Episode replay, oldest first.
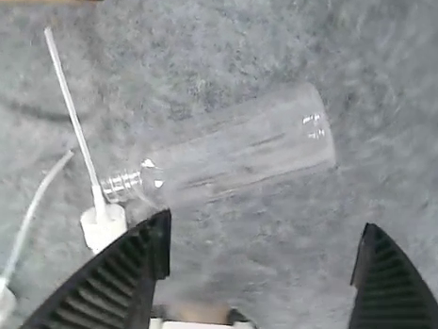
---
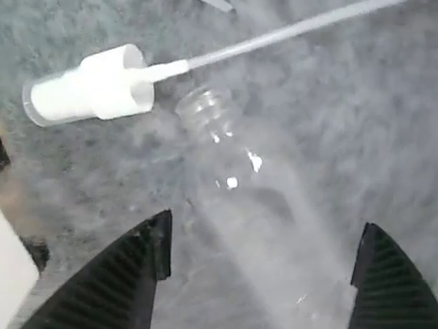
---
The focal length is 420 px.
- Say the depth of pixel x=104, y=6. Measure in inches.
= 6
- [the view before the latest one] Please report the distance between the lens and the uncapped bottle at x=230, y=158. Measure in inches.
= 9
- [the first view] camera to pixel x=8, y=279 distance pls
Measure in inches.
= 10
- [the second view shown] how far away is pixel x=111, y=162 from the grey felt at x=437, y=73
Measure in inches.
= 5
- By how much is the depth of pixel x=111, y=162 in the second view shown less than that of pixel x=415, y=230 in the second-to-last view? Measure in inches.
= 3
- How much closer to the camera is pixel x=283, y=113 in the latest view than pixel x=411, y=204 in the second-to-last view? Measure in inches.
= 3
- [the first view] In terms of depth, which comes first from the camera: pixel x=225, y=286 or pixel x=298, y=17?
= pixel x=298, y=17
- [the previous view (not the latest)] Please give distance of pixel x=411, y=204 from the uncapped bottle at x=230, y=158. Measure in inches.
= 4
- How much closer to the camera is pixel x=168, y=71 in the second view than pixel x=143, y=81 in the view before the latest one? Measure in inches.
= 3
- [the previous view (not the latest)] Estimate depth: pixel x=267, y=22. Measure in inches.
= 8
